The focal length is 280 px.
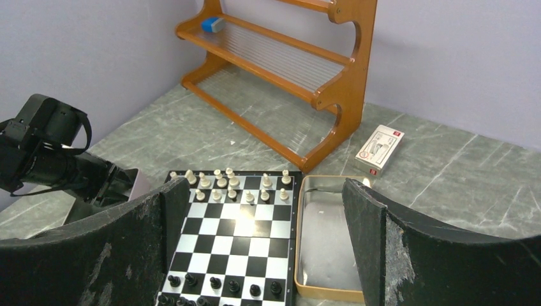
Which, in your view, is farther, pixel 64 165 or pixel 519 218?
pixel 519 218

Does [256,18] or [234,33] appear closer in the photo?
[234,33]

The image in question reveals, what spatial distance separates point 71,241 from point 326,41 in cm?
67.9

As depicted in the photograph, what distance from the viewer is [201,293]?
1.356 feet

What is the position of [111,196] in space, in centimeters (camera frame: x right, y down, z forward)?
(-29.5, 8.0, 49.6)

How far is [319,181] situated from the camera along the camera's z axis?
0.526 metres

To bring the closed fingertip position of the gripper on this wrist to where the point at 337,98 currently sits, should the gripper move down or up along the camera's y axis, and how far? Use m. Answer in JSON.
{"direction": "up", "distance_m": 0.114}

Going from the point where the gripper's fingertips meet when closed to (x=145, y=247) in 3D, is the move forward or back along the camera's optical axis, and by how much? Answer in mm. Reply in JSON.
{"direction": "back", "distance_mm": 48}

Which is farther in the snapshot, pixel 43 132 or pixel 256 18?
pixel 256 18

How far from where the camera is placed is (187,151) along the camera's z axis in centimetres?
64.7

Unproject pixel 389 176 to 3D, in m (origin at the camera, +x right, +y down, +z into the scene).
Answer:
(0.219, 0.047, 0.531)

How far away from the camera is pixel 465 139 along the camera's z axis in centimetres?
56.6

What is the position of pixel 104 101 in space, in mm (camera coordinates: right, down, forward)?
(-440, -130, 708)

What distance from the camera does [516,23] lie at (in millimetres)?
433

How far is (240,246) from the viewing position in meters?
0.456

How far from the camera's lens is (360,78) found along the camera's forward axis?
0.517 meters

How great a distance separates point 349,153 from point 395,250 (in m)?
0.512

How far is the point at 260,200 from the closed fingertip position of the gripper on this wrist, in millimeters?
370

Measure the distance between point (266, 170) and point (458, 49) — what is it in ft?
1.388

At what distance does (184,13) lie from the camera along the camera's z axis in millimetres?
811

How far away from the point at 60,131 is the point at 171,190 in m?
0.380

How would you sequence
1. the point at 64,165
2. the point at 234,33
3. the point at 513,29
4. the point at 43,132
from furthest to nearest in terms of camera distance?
the point at 234,33
the point at 513,29
the point at 64,165
the point at 43,132

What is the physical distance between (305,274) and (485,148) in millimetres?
439

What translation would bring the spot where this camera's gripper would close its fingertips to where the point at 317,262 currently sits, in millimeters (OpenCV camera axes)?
(72, 157, 286)

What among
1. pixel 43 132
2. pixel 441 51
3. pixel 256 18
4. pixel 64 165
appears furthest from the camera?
pixel 256 18

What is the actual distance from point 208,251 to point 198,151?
0.258 meters

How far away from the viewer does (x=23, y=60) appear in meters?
0.552
